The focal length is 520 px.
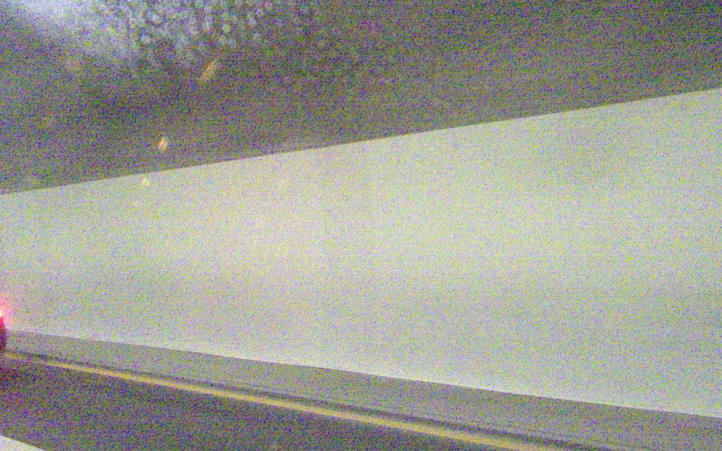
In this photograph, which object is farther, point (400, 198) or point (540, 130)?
point (400, 198)

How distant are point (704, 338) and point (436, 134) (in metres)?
3.47

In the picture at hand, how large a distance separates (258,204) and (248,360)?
2305 mm

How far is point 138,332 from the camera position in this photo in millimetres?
9232

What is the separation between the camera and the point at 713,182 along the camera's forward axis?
16.8ft

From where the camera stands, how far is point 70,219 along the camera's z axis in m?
10.7

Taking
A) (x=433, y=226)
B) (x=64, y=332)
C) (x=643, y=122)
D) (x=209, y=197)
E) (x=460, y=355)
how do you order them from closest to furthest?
(x=643, y=122), (x=460, y=355), (x=433, y=226), (x=209, y=197), (x=64, y=332)

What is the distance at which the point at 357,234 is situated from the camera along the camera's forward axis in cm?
721

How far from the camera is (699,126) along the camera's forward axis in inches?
201

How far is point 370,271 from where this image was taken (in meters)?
7.08

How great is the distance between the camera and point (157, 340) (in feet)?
29.4

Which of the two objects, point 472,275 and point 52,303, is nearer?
point 472,275

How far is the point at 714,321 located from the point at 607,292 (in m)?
0.96

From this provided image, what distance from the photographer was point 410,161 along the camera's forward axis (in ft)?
21.8

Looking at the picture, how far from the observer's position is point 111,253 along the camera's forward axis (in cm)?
1008

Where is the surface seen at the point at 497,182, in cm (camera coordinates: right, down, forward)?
(159, -48, 616)

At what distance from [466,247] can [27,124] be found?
898cm

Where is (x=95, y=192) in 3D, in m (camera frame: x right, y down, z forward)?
(-5.16, -0.61, 10.11)

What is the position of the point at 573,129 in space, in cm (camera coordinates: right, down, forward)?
(225, -97, 565)

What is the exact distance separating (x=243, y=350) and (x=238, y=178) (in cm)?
257

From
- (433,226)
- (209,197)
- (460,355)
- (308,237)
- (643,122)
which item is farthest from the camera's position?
(209,197)

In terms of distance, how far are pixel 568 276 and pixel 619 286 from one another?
50 cm

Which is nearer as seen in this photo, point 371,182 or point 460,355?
point 460,355
